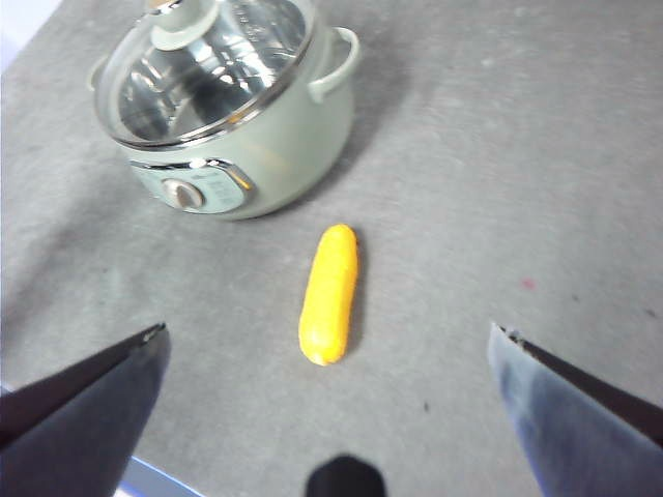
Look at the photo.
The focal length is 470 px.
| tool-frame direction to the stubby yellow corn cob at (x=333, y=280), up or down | down |
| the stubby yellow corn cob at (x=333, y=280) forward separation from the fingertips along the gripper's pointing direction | 0.259 meters |
